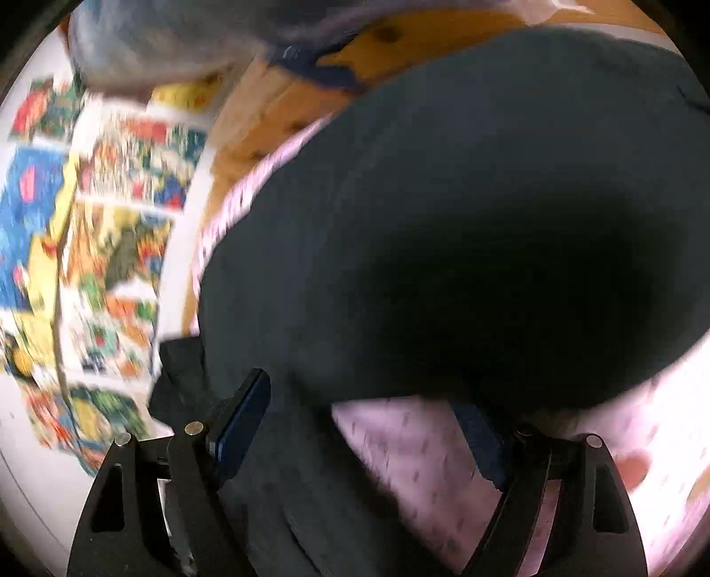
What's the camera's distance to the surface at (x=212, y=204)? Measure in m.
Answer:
Close to 0.639 metres.
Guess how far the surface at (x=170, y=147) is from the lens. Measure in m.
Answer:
Roughly 0.565 metres.
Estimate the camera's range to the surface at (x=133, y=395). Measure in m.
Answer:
It's 0.640 metres away.
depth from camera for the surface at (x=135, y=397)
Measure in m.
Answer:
It's roughly 0.644 metres from the lens.
